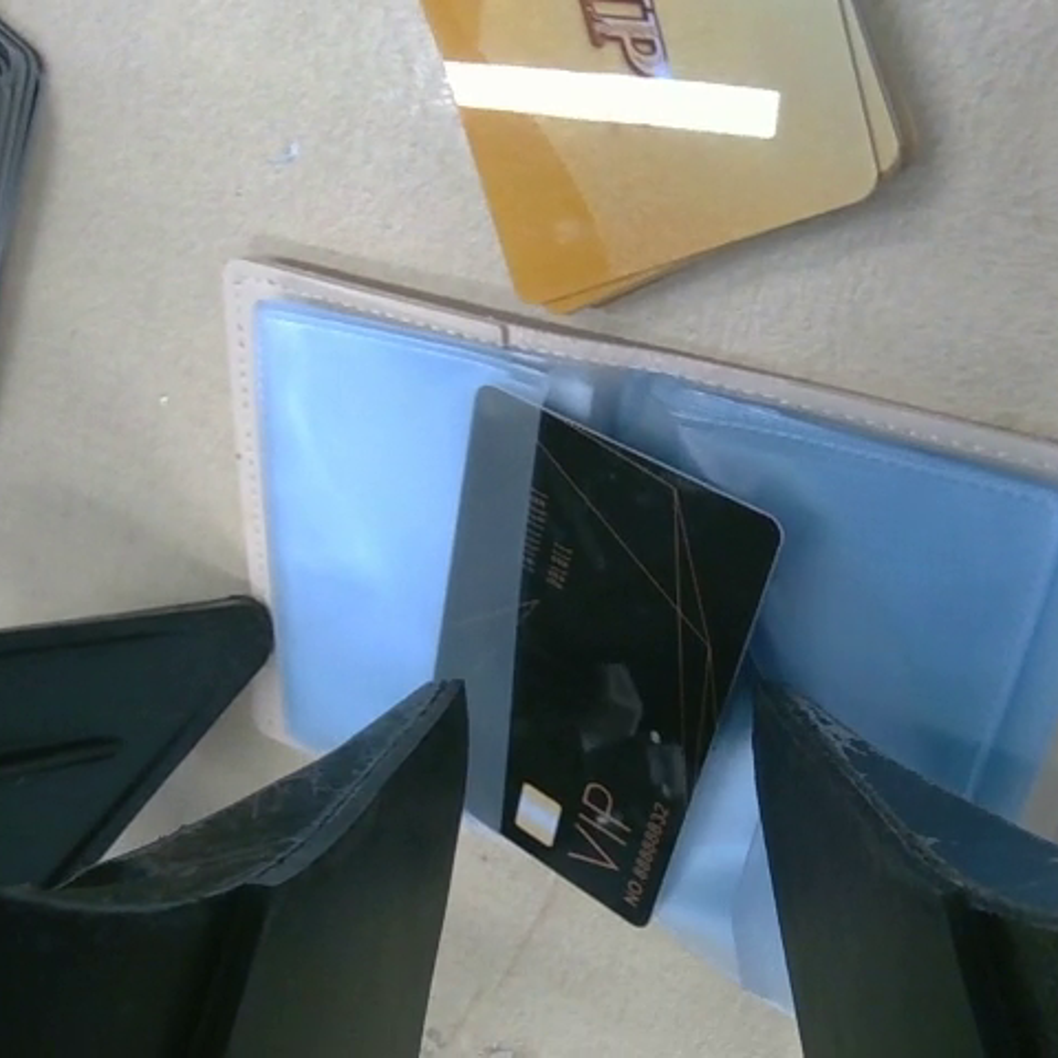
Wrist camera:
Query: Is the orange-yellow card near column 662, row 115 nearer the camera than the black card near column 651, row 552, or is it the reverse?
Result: The orange-yellow card, it seems.
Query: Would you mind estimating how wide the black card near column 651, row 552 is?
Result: 37 millimetres, roughly.
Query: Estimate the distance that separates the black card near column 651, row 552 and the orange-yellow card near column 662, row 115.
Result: Roughly 61 millimetres in a straight line.
